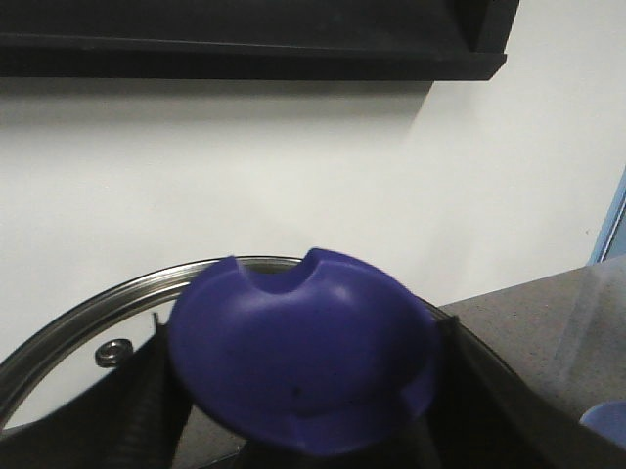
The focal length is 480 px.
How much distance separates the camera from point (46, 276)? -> 14.3 inches
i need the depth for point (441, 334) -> 4.1 inches
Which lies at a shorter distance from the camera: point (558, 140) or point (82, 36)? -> point (82, 36)
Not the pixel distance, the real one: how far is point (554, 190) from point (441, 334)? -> 23.9 inches
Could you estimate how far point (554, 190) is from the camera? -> 25.0 inches
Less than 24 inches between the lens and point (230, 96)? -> yes
